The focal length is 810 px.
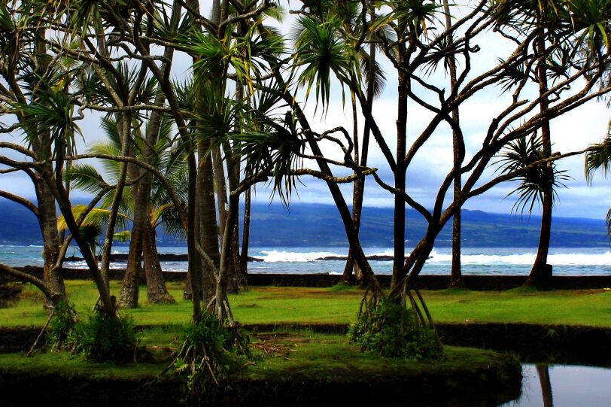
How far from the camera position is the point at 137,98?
12.4 metres

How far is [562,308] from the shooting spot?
57.9 ft

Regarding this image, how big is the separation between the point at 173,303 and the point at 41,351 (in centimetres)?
854

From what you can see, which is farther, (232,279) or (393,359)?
(232,279)

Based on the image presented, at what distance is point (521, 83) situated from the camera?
11981 mm

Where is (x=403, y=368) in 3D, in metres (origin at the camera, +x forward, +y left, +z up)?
(10.97, -1.34, -2.25)

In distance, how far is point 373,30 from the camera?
32.8ft

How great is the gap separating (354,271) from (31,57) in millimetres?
18476

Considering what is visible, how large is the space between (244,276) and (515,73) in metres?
16.9

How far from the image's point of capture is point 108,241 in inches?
488

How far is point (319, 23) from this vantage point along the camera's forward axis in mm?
10624

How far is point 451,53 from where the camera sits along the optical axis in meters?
11.1

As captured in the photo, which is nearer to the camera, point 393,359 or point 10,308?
point 393,359

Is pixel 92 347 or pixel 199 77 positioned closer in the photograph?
pixel 199 77

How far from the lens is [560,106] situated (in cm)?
1143

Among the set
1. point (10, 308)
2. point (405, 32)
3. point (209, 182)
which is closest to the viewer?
point (405, 32)

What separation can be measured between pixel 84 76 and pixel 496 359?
7.68m

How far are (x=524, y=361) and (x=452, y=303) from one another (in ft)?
20.0

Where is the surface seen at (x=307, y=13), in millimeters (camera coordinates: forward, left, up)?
(11124, -27, 2604)

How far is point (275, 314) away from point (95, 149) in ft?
37.0

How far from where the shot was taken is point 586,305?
18.5 m

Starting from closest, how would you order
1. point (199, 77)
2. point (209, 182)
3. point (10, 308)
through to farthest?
point (199, 77) → point (209, 182) → point (10, 308)

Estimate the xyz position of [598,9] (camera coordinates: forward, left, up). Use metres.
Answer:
(10.14, -3.70, 2.45)
